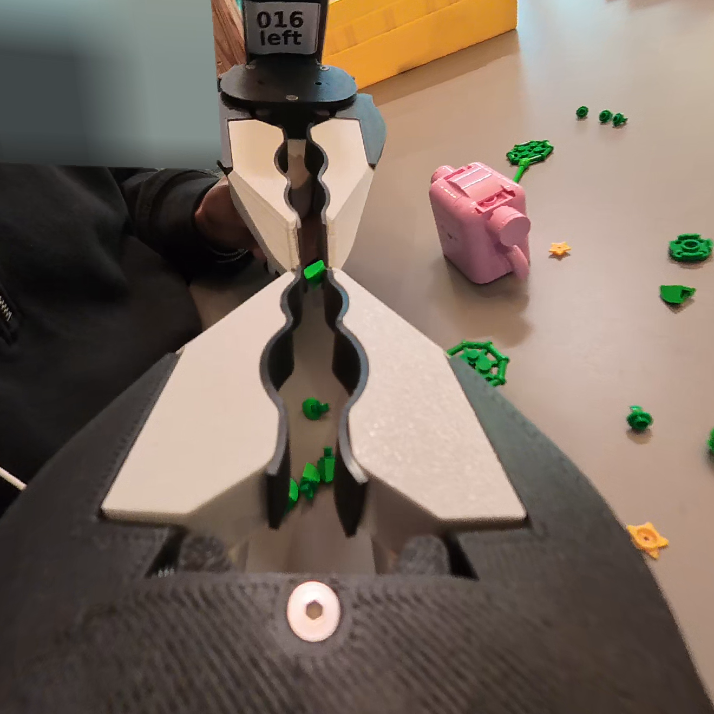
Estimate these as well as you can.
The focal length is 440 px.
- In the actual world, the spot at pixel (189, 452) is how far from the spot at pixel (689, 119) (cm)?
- 35.5 cm
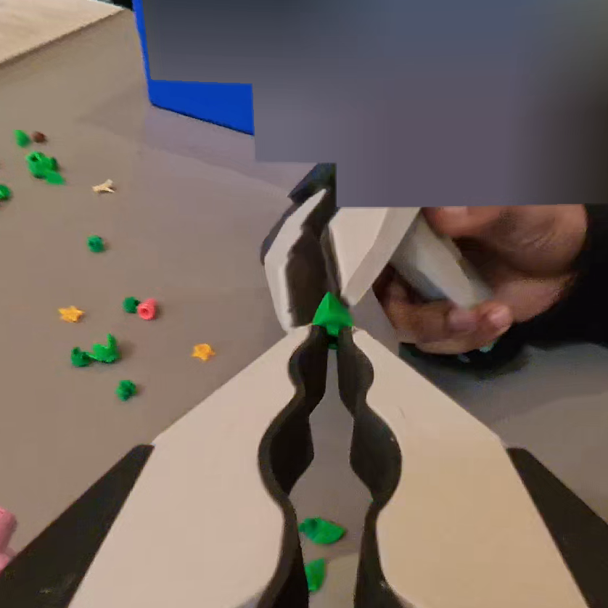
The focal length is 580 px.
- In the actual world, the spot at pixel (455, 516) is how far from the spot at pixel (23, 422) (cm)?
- 20.5 cm
